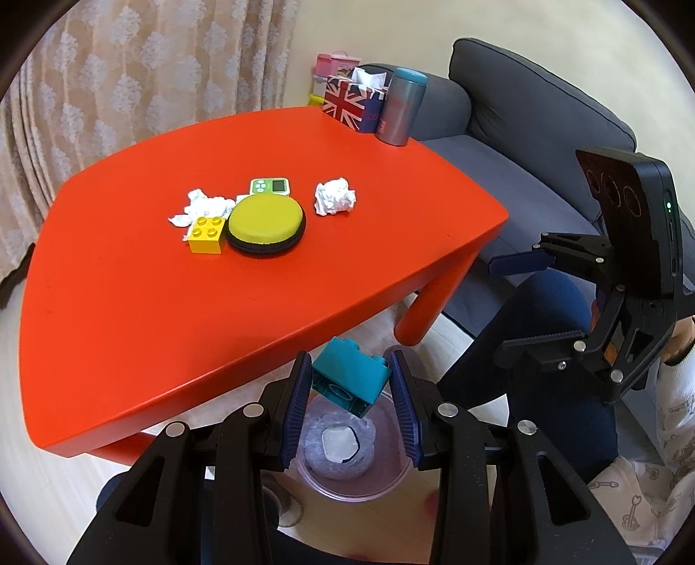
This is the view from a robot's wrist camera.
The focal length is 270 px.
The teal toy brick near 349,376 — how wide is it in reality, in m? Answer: 0.031 m
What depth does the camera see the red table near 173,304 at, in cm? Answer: 18.8 cm
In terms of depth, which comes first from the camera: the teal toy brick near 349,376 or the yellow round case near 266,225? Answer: the teal toy brick
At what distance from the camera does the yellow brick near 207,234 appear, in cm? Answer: 21.5 cm
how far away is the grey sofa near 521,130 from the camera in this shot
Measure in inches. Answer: 26.9 in
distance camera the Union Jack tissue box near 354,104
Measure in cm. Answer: 43.6 cm
